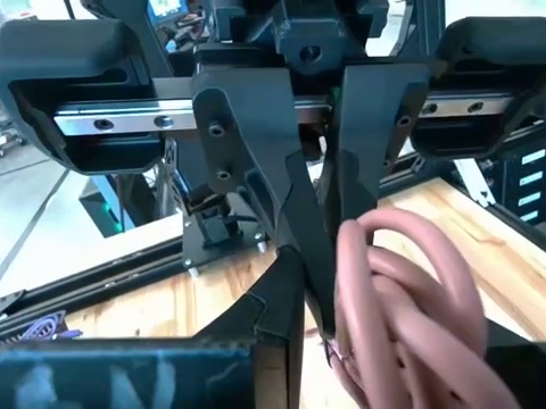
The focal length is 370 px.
Which is farther out, the surface at (397,114) or the surface at (117,193)? the surface at (117,193)
Work out how far the surface at (397,114) is from the surface at (117,193). 163.7 cm
closest to cam between the surface at (209,92) and the surface at (356,301)? the surface at (356,301)
Please determine how far apart the surface at (39,207) and the surface at (209,92) are. 380.9 cm
Please report the distance between the lens and the surface at (347,28). 12.6 cm
